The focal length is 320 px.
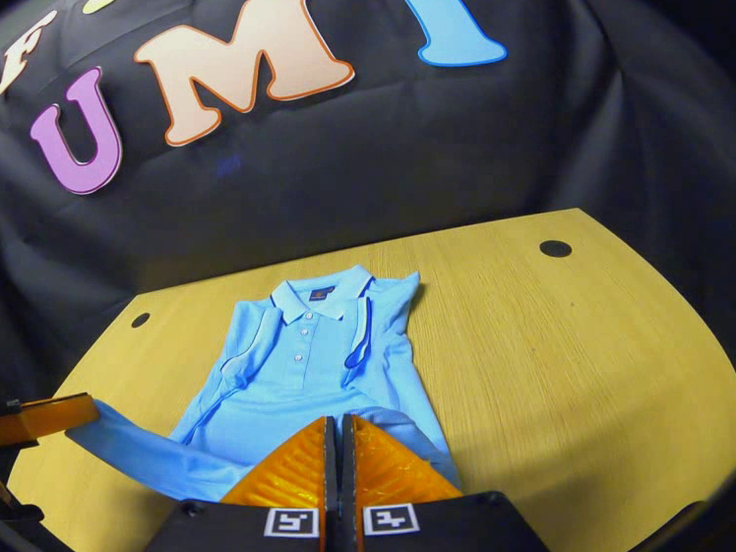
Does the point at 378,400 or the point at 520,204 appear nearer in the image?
the point at 378,400

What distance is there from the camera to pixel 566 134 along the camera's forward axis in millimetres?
488

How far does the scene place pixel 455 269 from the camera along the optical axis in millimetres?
483

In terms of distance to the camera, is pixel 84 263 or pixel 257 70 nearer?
pixel 257 70

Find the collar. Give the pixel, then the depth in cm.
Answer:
(318, 297), 48.8 cm

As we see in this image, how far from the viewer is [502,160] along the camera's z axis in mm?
514

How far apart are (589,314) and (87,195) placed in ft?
2.927

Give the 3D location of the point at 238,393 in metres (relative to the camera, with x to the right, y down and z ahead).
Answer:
(-0.159, 0.166, 0.343)

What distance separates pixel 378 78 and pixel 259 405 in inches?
22.48

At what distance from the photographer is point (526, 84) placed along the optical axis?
0.421 meters

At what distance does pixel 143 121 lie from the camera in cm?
40.2

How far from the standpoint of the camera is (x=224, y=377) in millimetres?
346

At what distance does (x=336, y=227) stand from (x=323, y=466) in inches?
20.74

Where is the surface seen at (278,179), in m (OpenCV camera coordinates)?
(-0.154, -0.196, 0.519)

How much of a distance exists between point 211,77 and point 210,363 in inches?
21.21

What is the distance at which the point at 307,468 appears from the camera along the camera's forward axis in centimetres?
9.1

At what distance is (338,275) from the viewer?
518mm
